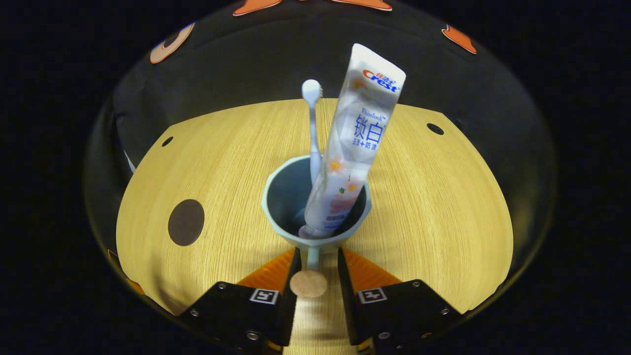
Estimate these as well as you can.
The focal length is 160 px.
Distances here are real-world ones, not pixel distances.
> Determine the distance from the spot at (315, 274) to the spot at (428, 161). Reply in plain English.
Roughly 299 millimetres in a straight line.
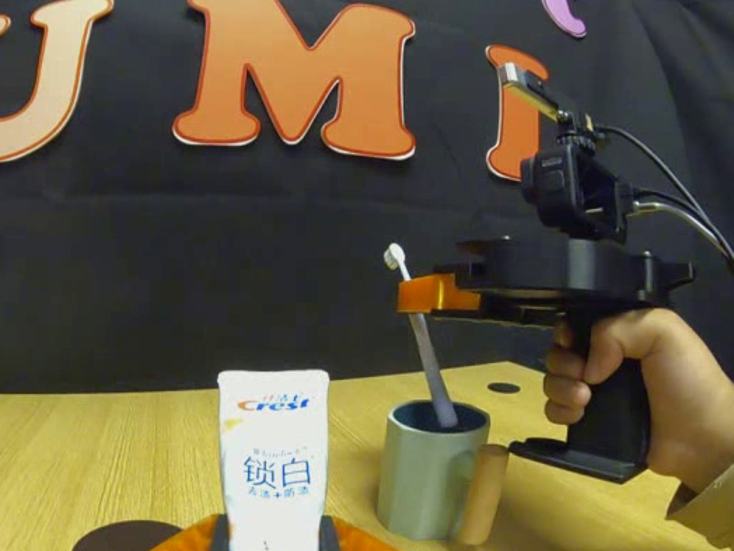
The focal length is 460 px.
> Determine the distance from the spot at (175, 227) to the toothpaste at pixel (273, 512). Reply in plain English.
Roughly 563 millimetres in a straight line.
